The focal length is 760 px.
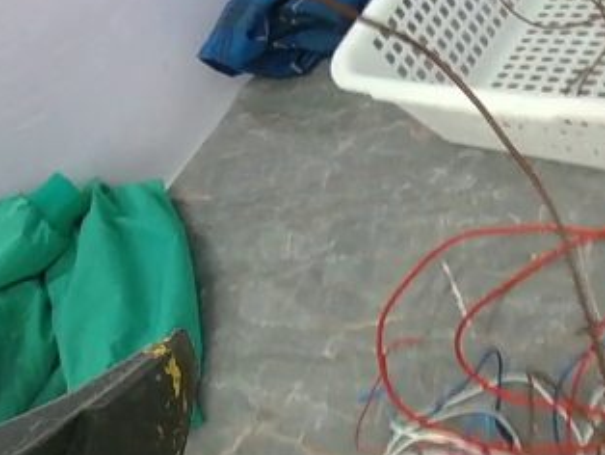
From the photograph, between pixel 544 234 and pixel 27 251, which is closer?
pixel 544 234

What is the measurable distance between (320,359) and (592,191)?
21.4 cm

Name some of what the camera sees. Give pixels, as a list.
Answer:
- raised dark brown wire (459,81)

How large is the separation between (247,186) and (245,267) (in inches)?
3.76

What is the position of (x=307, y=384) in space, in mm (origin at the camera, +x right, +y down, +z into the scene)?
(4, 107, 513)

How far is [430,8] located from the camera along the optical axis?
56.2cm

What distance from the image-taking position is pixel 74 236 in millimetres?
688

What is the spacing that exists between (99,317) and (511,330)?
0.32m

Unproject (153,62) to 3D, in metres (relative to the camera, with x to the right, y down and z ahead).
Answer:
(-0.150, -0.168, 0.807)

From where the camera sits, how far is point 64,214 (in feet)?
2.26

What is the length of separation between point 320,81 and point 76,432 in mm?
646

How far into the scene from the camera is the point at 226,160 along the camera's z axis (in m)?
0.73

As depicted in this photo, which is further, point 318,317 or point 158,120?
point 158,120

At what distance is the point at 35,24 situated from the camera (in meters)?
0.73

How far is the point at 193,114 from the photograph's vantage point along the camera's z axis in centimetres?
84.5

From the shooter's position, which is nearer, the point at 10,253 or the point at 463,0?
the point at 463,0

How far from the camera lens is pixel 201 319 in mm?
617

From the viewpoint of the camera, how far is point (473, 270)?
0.49m
